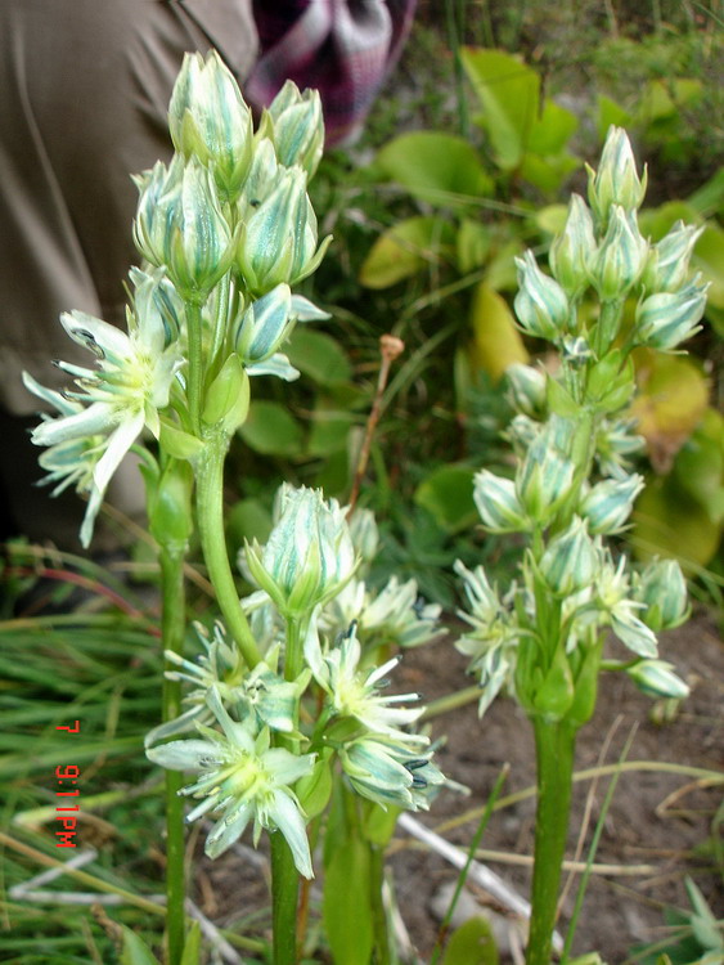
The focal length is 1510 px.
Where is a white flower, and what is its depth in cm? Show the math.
Pixel: (111, 393)
Edges: (82, 542), (152, 279)
Size in the image = sqrt((152 - 82)^2 + (542 - 279)^2) = 272 px
Real size: about 4.8 cm
Distance = focal length * real size / size in the image = 1510 * 4.8 / 272 = 26.6 cm
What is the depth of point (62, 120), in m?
0.470
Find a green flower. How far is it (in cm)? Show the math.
Pixel: (242, 784)
Edges: (187, 740), (313, 873)
Size in the image = sqrt((313 - 187)^2 + (873 - 740)^2) = 183 px
Real size: about 3.1 cm
Distance = focal length * real size / size in the image = 1510 * 3.1 / 183 = 25.6 cm
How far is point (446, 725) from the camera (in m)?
0.515
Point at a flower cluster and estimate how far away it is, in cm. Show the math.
Pixel: (580, 457)
Edges: (549, 714), (621, 133)
Size in the image = sqrt((621 - 549)^2 + (714 - 133)^2) = 585 px
Real size: about 12.1 cm
Distance = focal length * real size / size in the image = 1510 * 12.1 / 585 = 31.2 cm
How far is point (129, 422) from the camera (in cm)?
26.4
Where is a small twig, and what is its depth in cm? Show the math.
Pixel: (376, 411)
Edges: (349, 517), (392, 335)
Size in the image = sqrt((392 - 349)^2 + (517 - 335)^2) = 187 px
Real size: about 4.5 cm
Distance = focal length * real size / size in the image = 1510 * 4.5 / 187 = 36.3 cm
